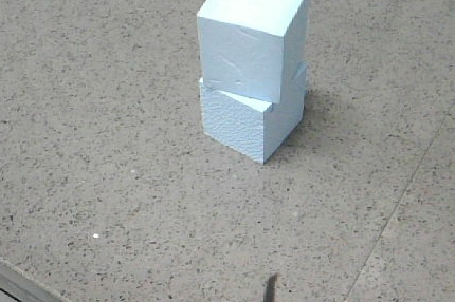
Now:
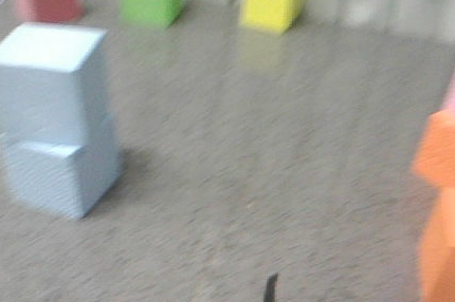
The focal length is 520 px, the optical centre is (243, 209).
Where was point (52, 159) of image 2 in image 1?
[245, 111]
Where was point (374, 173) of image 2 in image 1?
out of view
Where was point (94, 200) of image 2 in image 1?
[277, 145]
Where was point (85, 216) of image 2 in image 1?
[266, 162]
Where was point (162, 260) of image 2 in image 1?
[337, 221]
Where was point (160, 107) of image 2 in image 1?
[347, 41]
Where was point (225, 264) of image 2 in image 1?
[399, 236]
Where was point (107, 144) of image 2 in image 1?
[299, 92]
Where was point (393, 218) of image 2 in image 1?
out of view
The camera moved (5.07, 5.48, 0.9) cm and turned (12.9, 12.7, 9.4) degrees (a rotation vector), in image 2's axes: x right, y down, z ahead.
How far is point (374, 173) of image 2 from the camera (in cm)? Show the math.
Same point in image 1: out of view, so can't triangulate
Depth by eye ≈ 47.0 cm
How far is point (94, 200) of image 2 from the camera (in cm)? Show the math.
Same point in image 1: (277, 145)
Lens distortion: small
Corrected for the turn = (277, 145) rotated by (-12.9, -12.7, -9.4) degrees = (160, 267)
Shift in y = 267 - 200 = 67 px
Pixels from centre = 267 - 209 = 58 px
Depth = (focal length × move down - pixels from centre × move ahead) / shift = (520 × 5.48 - 58 × 0.9) / 67 = (2849.6 - 52.2) / 67 = 2797.4 / 67 = 41.8 cm
